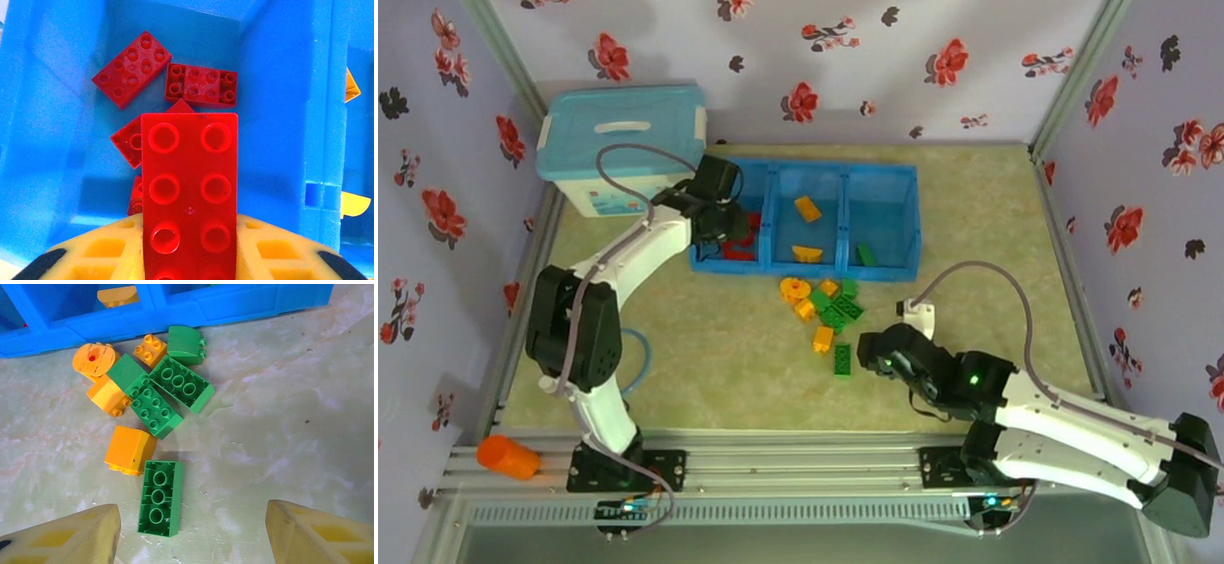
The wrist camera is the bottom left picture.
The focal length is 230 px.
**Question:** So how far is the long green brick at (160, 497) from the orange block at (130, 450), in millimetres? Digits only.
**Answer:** 52

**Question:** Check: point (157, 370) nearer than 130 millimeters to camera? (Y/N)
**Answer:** N.

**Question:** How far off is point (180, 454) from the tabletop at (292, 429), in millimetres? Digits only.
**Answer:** 107

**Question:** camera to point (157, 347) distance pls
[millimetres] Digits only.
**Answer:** 248

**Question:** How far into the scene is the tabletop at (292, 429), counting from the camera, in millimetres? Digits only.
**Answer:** 200

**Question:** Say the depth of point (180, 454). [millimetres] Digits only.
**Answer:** 228

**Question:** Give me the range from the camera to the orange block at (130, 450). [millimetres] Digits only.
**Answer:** 211

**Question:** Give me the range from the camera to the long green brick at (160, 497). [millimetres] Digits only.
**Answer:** 207

